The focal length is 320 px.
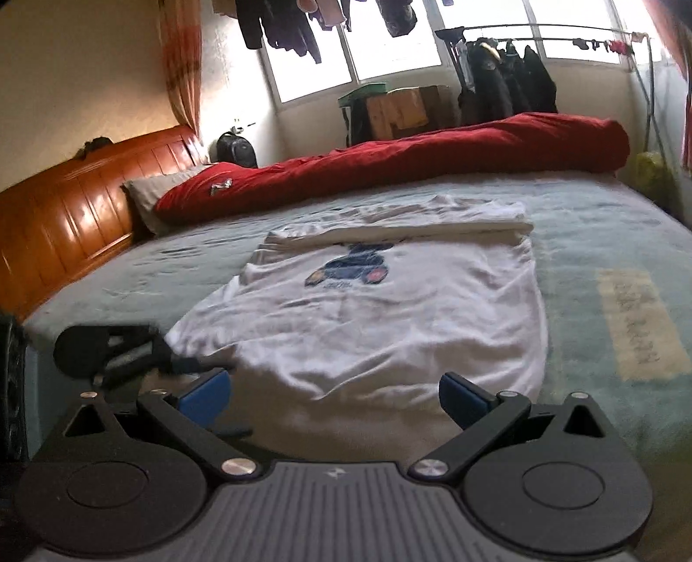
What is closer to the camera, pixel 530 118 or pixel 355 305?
pixel 355 305

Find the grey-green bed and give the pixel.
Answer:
(610,225)

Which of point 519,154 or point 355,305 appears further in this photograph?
point 519,154

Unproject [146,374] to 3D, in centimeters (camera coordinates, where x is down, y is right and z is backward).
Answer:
(6.5, -14.2, -19.3)

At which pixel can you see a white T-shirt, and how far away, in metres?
(382,312), 0.301 metres

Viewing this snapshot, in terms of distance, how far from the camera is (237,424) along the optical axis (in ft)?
0.74

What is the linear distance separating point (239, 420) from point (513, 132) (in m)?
0.91

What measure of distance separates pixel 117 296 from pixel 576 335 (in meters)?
0.80

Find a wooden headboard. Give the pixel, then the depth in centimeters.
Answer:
(72, 203), 106.2 centimeters

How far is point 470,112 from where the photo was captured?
1760 millimetres

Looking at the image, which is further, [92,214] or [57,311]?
[92,214]

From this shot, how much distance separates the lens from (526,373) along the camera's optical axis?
19.3 cm

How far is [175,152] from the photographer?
1630 millimetres

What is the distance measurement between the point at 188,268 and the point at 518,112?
1760 millimetres

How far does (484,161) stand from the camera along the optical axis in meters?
0.76

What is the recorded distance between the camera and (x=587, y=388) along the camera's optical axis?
166mm

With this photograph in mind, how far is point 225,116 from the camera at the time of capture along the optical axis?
6.901 ft

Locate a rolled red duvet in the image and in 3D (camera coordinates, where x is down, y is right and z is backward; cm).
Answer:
(391, 168), at (-31.0, 12.6, -85.6)

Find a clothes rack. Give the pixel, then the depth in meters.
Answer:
[522,81], 1.489 meters

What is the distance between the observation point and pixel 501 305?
268 mm

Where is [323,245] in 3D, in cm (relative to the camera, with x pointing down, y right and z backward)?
(-5.5, -3.5, -50.5)

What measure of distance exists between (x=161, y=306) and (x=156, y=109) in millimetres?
1736
